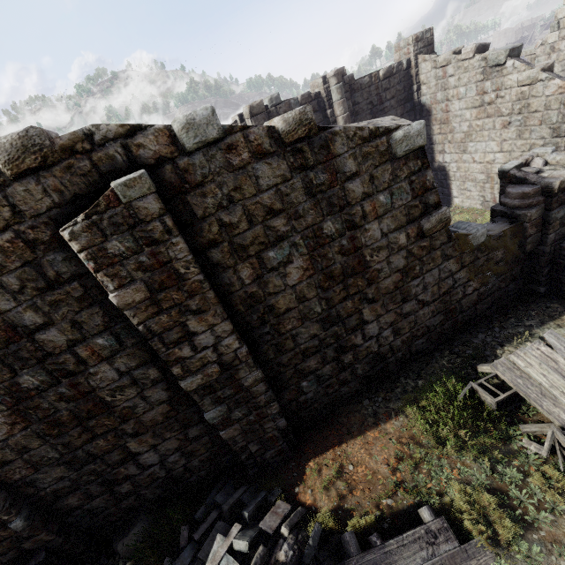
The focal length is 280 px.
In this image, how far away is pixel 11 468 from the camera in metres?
5.08

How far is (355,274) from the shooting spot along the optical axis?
605 cm

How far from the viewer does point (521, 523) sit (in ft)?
14.7

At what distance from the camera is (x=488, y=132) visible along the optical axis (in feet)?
40.7

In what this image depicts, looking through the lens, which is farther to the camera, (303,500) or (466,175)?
(466,175)

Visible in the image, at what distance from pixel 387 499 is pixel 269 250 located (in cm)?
523

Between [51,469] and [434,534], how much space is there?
6.85m

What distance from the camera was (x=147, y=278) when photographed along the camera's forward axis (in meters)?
4.22

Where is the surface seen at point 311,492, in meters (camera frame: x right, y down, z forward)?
(0.61, 4.44, 5.98)

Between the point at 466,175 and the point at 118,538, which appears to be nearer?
the point at 118,538

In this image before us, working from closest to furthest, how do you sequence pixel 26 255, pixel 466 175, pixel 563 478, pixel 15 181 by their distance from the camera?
1. pixel 15 181
2. pixel 26 255
3. pixel 563 478
4. pixel 466 175

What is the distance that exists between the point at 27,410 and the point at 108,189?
13.1 feet

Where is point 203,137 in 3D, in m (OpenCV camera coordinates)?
(-1.14, -2.10, 4.09)

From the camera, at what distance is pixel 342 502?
221 inches

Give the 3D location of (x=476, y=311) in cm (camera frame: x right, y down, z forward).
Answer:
(548, 81, 800)

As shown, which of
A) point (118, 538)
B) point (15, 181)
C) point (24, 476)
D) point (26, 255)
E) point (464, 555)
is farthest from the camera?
point (118, 538)

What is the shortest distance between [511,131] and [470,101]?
232 centimetres

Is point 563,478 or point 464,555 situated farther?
point 563,478

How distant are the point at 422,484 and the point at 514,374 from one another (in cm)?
290

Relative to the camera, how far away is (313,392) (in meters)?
6.95

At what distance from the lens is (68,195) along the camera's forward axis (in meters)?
3.85

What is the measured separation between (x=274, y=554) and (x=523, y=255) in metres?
9.18

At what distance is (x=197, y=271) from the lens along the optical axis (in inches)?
175
